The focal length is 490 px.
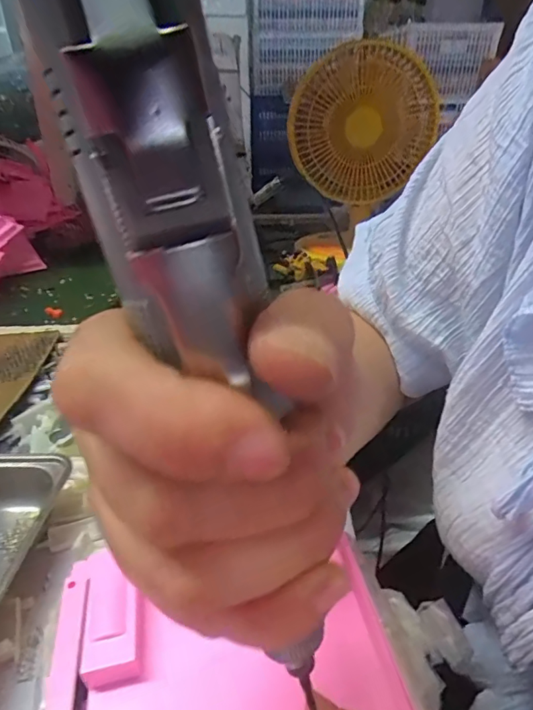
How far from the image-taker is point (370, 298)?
322mm

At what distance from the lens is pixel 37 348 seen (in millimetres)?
565

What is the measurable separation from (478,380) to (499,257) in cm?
6.4

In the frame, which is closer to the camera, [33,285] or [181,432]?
[181,432]

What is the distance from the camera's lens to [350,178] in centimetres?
77.1

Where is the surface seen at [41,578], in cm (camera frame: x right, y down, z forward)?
(-15.3, 15.3, 33.2)

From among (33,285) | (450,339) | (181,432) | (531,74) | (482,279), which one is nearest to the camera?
(181,432)

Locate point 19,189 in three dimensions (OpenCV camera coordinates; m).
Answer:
(-0.542, -0.364, 1.068)

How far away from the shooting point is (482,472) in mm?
264

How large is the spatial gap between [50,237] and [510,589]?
3.316 feet

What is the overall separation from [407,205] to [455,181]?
0.126 ft

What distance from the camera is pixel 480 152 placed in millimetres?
250

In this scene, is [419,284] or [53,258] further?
[53,258]

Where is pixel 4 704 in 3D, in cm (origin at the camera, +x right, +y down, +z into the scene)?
(-14.3, 19.1, 26.5)

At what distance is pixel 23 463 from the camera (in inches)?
14.75

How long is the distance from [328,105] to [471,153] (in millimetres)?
480

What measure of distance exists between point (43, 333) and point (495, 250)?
534 mm

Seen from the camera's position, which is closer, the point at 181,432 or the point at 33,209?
the point at 181,432

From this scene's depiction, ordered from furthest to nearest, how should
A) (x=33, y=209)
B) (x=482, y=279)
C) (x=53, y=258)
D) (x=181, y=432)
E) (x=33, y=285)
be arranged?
1. (x=33, y=209)
2. (x=53, y=258)
3. (x=33, y=285)
4. (x=482, y=279)
5. (x=181, y=432)

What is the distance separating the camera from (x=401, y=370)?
0.316m

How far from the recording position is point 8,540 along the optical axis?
0.347m

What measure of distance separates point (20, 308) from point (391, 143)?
61.2 cm

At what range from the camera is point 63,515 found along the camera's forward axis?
0.374m
